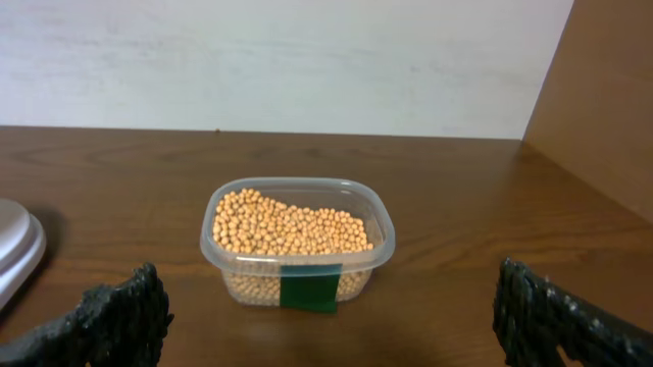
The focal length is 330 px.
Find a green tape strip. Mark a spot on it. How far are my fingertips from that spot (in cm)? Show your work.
Where the fingertips would meet: pixel (322, 303), depth ≈ 9.5 cm
Green tape strip: pixel (307, 291), depth ≈ 26.7 cm
Forward = object depth - fingertip depth = 26.7 - 9.5 = 17.2 cm
Right of the fingertips ≈ -1.3 cm
Down from the fingertips ≈ 5.3 cm
Distance = √(forward² + right² + down²) = √(17.2² + (-1.3)² + 5.3²) = 18.0 cm
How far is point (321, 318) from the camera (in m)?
0.281
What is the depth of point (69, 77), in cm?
50.7
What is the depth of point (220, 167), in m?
0.482
